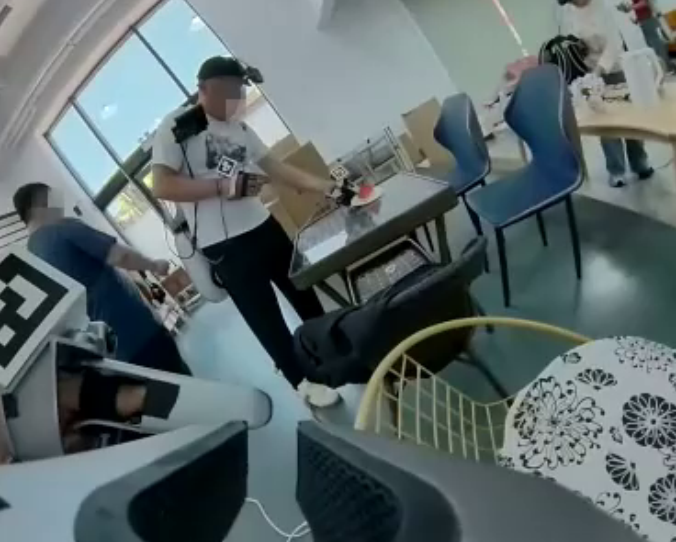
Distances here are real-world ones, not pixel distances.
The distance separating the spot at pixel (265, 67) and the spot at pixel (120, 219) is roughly 3.35 m.
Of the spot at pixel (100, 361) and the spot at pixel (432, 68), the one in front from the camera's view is the spot at pixel (100, 361).
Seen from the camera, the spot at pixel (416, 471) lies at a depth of 0.06 m.
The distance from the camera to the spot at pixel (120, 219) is 3.73 m.
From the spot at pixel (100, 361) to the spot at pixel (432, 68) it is 4.56 m.
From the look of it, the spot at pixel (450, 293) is 0.54 m from the camera.
